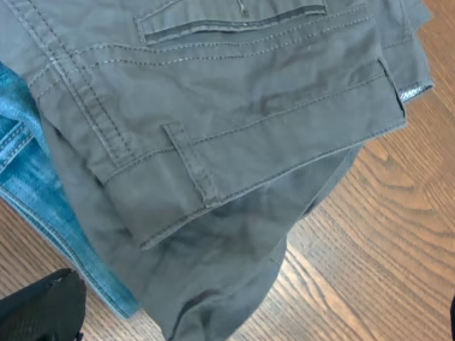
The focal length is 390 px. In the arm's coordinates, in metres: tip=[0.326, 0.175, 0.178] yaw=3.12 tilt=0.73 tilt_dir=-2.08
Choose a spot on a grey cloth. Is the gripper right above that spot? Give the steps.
Grey cloth: at (215, 54)
Spot straight below the gripper: (182, 255)
Offset right in the picture ≈ 0.014 m
Offset up in the picture ≈ 0.109 m
Picture right, in the arm's axes = (cos(yaw), sin(yaw)) = (cos(3.12), sin(3.12)) = (-1.000, 0.022)
Picture up, in the arm's axes = (-sin(yaw), cos(yaw)) = (-0.022, -1.000)
Move = offset right × picture right + offset up × picture up = 0.014 × (-1.000, 0.022) + 0.109 × (-0.022, -1.000) = (-0.016, -0.109) m
Target = tip + move = (0.326, 0.175) + (-0.016, -0.109) = (0.310, 0.066) m
Length of the move = √((-0.016)² + (-0.109)²) = 0.110 m
Lined up (within 0.02 m)? 0.110 ≥ 0.02, so no
